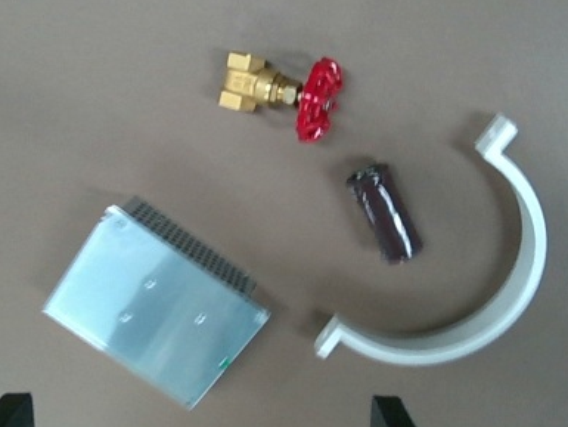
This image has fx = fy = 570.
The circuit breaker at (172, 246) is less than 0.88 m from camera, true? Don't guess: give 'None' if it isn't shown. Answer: None
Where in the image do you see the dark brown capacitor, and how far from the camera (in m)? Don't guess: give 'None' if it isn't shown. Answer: (382, 213), 0.377 m
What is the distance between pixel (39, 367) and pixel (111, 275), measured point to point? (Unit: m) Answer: 0.135
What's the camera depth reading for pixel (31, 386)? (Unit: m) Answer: 0.456
